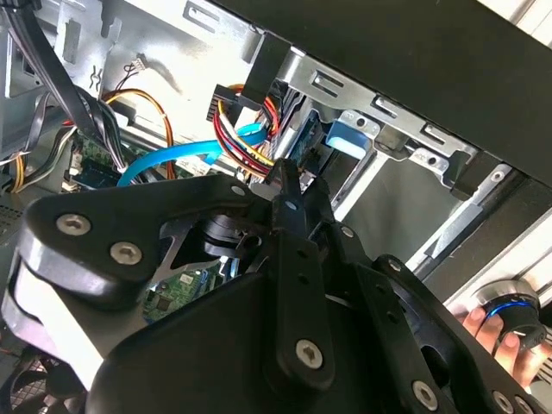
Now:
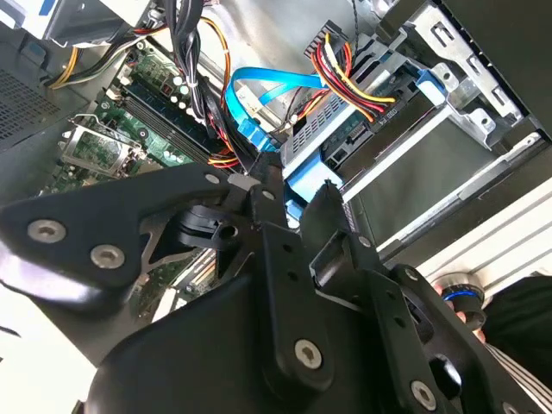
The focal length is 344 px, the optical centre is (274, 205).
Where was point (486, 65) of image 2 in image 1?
[399, 104]
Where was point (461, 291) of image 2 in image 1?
[510, 302]
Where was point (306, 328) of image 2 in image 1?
on the gripper
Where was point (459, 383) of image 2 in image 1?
on the gripper
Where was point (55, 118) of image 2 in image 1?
[18, 224]
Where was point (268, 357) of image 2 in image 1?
on the gripper
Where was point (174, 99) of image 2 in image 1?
hidden
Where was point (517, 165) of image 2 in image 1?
[489, 208]
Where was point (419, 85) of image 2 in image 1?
[328, 143]
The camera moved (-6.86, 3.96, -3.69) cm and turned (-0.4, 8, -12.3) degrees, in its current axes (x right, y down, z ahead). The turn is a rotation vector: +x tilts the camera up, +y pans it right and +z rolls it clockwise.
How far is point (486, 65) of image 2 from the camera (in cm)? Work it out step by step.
In image 1: (399, 104)
Lens distortion: small
With the camera's turn undone = (399, 104) rotated by (0.4, -8, 12.3) degrees = (365, 129)
Parallax in x = 365 − 486 = -121 px
Pixels from centre = 365 − 274 = 91 px
Depth = (focal length × move right − pixels from centre × move ahead) / parallax = (344 × (-6.86) − 91 × (-3.69)) / (-121) = (-2359.84 − (-335.79)) / (-121) = -2024.05 / (-121) = 16.7 cm
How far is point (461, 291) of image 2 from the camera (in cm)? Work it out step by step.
In image 1: (510, 302)
Lens distortion: small
With the camera's turn undone = (510, 302) rotated by (0.4, -8, 12.3) degrees = (422, 332)
Parallax in y = 332 − 291 = 41 px
Pixels from centre = 332 − 205 = 127 px
Depth = (focal length × move down − pixels from centre × move ahead) / parallax = (344 × 3.96 − 127 × (-3.69)) / 41 = (1362.24 − (-468.63)) / 41 = 1830.87 / 41 = 44.7 cm
